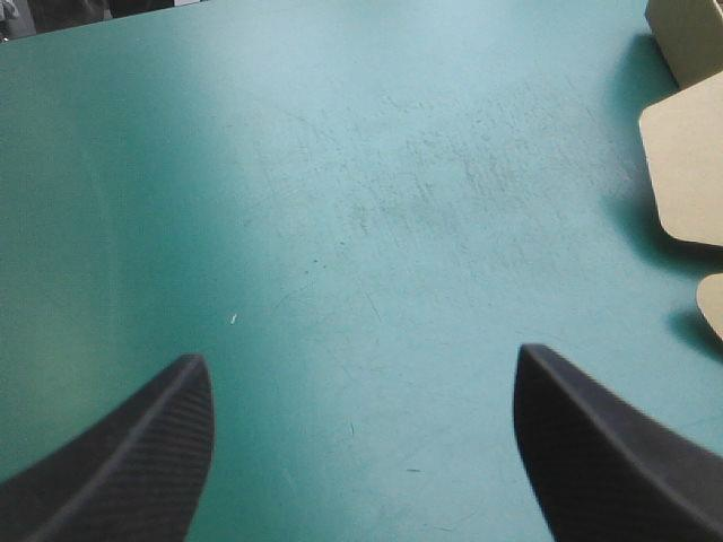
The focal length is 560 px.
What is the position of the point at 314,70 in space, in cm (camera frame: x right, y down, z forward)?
(-4.8, -19.4, 62.7)

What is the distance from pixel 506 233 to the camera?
49.4 cm

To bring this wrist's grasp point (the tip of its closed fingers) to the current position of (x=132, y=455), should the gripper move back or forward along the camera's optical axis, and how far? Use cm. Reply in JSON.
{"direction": "back", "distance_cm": 3.7}

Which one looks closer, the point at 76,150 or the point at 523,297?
the point at 523,297

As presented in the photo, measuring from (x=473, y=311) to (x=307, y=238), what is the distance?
157mm

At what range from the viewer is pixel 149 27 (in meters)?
0.678

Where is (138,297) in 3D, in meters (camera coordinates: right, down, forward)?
(-0.183, 0.046, 0.470)

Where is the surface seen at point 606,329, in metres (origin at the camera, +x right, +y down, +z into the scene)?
(0.194, 0.067, 0.440)

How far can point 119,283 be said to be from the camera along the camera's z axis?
47.8 cm

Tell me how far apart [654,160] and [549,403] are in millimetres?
467

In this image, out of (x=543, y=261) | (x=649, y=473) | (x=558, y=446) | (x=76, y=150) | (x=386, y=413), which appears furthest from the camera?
(x=76, y=150)

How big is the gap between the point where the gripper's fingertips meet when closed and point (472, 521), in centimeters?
29.8

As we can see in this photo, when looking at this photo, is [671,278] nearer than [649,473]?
No

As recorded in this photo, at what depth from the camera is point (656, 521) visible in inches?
2.63

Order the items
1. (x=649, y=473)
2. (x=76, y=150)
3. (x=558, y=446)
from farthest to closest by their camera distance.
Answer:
(x=76, y=150), (x=558, y=446), (x=649, y=473)

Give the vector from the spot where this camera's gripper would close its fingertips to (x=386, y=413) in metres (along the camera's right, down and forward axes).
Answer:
(0.020, 0.093, 0.287)

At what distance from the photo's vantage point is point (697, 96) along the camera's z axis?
0.487 m

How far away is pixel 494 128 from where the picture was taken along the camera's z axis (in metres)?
0.568

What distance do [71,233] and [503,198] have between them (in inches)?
15.52

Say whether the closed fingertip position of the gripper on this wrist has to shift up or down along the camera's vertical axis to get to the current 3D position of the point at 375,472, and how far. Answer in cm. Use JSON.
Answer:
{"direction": "down", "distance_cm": 12.6}

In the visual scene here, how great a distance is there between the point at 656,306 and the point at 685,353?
0.136 feet

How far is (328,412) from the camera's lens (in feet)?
1.343

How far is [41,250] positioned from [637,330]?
506 millimetres

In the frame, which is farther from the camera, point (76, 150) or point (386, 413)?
point (76, 150)

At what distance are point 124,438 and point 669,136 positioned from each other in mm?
527

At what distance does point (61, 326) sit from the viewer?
0.457m

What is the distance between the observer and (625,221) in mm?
498
